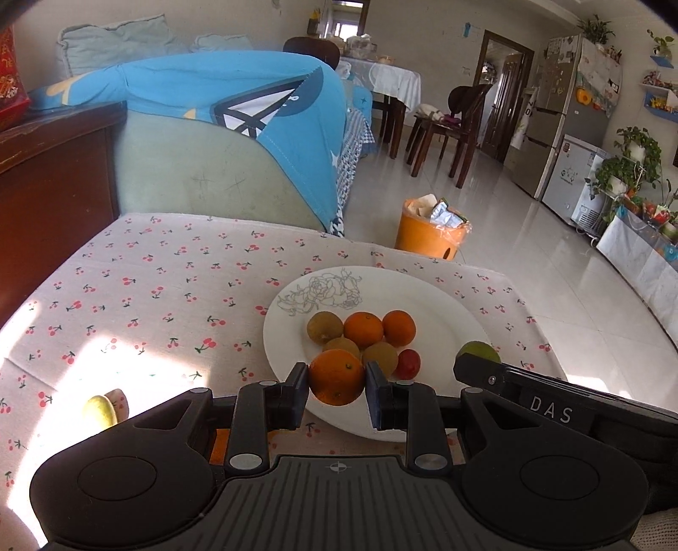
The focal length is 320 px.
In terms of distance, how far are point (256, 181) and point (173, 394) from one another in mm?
272

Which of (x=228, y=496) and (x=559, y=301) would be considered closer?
(x=228, y=496)

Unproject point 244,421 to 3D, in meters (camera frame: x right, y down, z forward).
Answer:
(-0.026, 0.034, 0.079)

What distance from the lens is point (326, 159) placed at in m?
0.359

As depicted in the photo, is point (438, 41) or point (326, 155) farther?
point (438, 41)

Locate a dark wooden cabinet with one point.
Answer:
(50, 178)

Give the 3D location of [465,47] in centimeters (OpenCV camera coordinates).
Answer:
(179.9, -356.4, 326.3)

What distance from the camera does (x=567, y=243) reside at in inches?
71.08

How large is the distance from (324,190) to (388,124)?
2645 millimetres

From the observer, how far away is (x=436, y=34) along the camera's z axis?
125.80 inches

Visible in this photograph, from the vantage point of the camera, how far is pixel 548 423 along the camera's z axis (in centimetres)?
6.6

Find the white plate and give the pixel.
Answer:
[445,326]

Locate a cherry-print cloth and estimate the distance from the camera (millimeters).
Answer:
[170,288], 286 millimeters

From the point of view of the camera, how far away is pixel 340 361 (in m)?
0.138

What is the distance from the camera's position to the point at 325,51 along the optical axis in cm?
156.1

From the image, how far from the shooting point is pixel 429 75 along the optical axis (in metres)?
3.581

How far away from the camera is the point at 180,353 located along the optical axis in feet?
0.756

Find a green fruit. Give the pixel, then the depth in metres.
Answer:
(100, 411), 0.151 metres

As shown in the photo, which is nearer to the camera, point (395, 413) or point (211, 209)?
point (395, 413)

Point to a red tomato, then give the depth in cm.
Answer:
[407, 363], 24.1 cm

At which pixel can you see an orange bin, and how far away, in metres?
(432, 229), 0.769 metres

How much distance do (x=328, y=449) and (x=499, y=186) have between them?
121.27 inches

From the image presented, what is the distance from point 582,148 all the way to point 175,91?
288.5 centimetres
